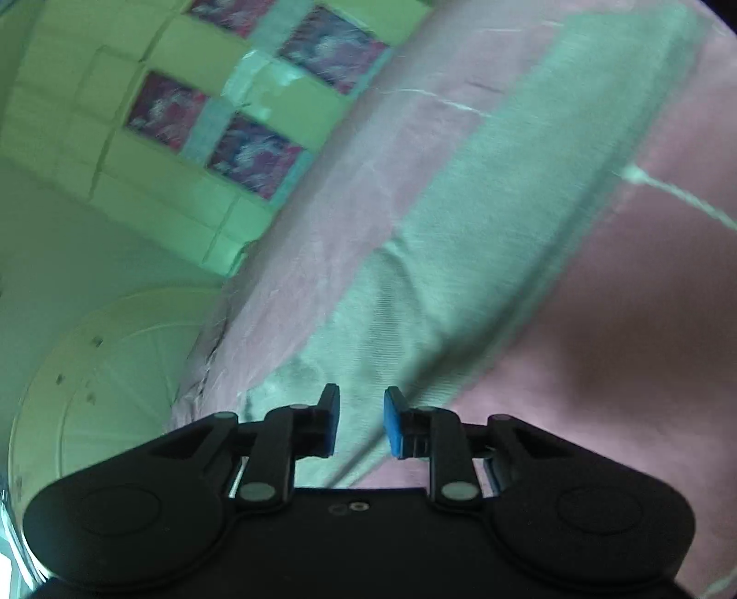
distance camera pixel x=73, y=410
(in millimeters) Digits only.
910
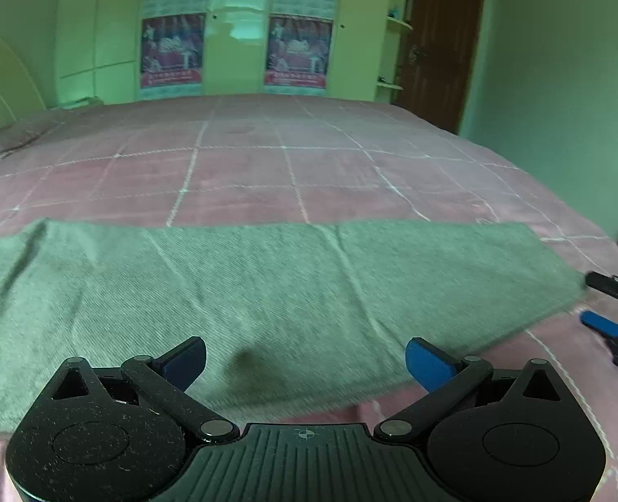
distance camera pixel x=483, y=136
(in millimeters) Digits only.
2416
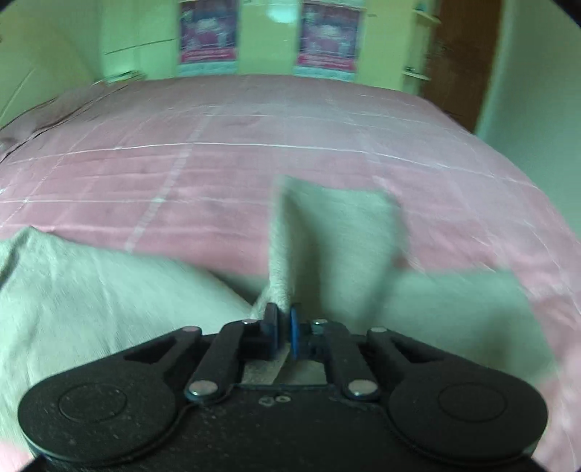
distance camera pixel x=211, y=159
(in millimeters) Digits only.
379
